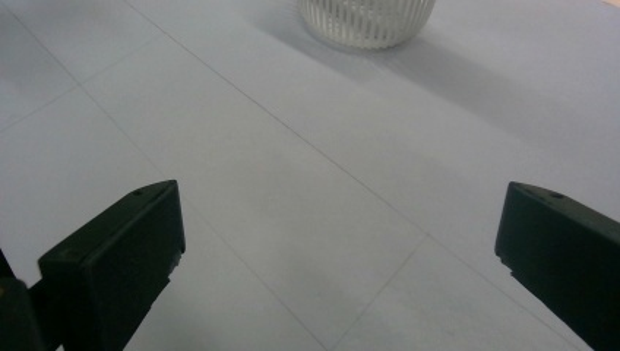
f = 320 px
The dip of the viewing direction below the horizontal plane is 61°.
